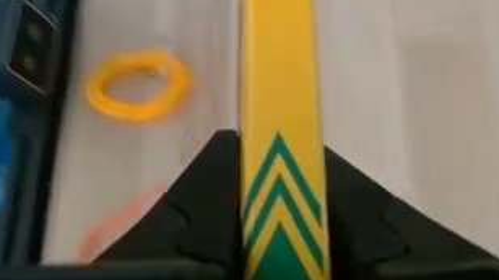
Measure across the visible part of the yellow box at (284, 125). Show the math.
True span: about 1.0 cm
Endpoints: (241, 128), (320, 124)
Span in pixels = sqrt((320 - 241)^2 + (128 - 124)^2) = 79 px
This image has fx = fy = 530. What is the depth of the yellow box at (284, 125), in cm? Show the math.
Distance from the camera = focal length * true span / span in pixels = 530 * 1.0 / 79 = 6.7 cm
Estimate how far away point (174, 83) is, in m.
0.298
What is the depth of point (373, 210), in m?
0.071
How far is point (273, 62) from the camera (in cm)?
7.4
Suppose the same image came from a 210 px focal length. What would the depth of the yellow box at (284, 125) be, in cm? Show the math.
Distance from the camera = focal length * true span / span in pixels = 210 * 1.0 / 79 = 2.7 cm
